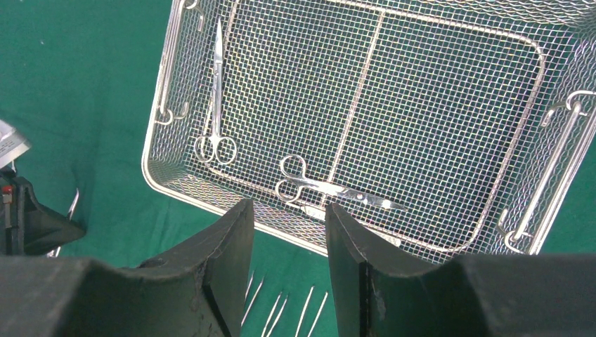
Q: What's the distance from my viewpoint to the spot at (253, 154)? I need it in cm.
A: 34.4 cm
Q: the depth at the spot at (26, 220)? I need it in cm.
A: 33.8 cm
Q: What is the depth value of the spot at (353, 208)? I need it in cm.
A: 31.9 cm
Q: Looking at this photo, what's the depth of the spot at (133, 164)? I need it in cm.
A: 38.4 cm
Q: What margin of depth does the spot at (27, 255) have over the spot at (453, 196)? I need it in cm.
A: 5.9 cm
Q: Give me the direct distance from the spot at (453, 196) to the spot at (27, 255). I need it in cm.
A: 48.0 cm
